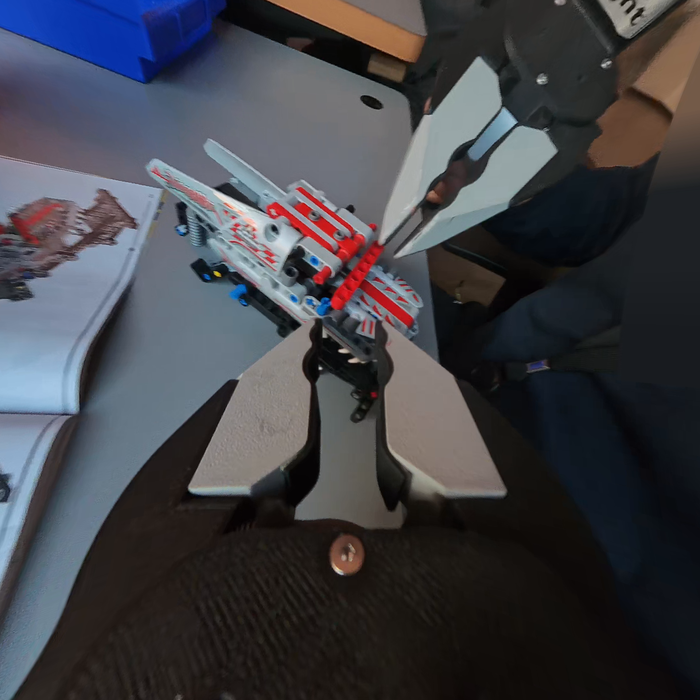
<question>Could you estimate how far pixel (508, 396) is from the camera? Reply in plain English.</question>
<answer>The z-distance from the camera to pixel (508, 396) is 228 millimeters.</answer>
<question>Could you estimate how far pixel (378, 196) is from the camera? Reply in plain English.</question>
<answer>The z-distance from the camera to pixel (378, 196) is 331 millimeters.</answer>
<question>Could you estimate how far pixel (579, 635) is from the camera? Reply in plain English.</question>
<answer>The z-distance from the camera to pixel (579, 635) is 42 millimeters.</answer>
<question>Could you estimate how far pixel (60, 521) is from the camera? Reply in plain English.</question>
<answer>The z-distance from the camera to pixel (60, 521) is 137 millimeters.</answer>
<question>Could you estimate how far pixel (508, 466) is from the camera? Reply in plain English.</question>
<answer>The z-distance from the camera to pixel (508, 466) is 68 millimeters.</answer>
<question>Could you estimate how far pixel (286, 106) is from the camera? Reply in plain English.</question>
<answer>The z-distance from the camera to pixel (286, 106) is 364 millimeters.</answer>
